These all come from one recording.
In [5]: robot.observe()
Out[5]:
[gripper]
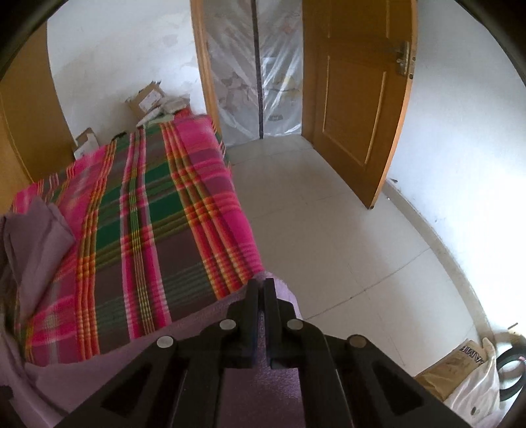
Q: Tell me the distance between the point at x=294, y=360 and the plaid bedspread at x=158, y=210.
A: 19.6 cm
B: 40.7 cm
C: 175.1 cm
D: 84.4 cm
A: A
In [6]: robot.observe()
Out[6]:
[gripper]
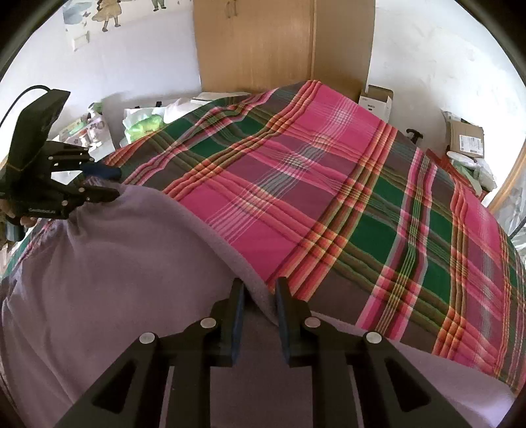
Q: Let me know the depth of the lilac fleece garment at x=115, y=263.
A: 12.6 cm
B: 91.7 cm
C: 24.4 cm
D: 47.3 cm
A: A
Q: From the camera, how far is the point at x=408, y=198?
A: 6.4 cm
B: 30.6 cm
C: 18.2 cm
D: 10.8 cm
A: C
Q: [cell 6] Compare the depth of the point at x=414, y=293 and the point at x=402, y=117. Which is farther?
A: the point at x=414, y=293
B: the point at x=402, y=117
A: B
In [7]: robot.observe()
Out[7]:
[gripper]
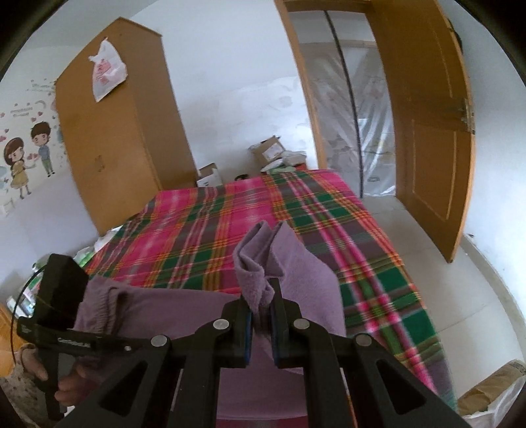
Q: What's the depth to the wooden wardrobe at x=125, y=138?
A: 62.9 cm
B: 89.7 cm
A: B
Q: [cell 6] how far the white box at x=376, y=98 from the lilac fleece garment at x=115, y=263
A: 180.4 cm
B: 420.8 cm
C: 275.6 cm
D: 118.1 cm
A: D
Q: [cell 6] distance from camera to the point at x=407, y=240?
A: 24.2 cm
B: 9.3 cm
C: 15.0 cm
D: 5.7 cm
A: C
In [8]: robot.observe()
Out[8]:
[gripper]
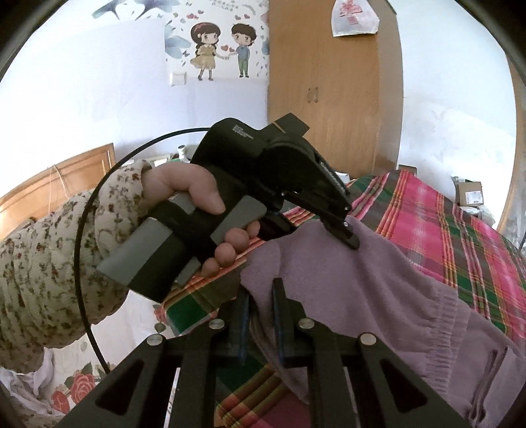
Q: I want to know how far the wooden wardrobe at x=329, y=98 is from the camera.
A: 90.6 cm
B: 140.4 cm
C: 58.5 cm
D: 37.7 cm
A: A
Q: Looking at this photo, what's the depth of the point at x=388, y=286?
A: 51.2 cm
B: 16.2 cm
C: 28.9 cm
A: B
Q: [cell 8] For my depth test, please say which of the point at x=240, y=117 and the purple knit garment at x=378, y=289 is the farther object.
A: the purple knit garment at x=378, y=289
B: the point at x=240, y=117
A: B
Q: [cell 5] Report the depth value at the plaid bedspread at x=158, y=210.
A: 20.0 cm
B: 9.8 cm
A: A
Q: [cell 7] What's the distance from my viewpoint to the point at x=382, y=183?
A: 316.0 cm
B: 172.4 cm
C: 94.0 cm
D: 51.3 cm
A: B
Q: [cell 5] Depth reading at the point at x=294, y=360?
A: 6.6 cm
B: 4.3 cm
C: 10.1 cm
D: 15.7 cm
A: A
